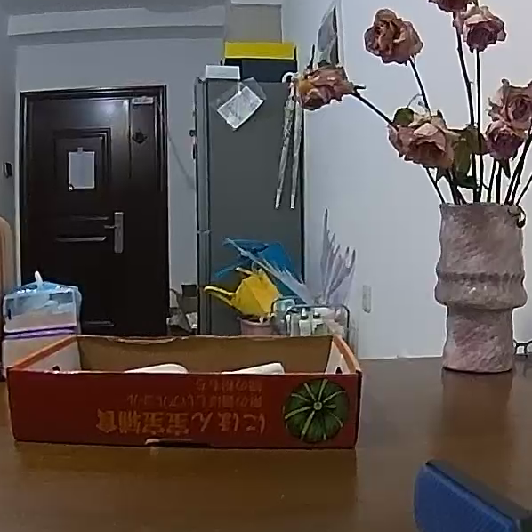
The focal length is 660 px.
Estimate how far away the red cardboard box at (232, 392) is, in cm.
60.2
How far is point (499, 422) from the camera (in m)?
0.633
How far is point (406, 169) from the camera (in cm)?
178.8
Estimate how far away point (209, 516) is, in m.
0.438
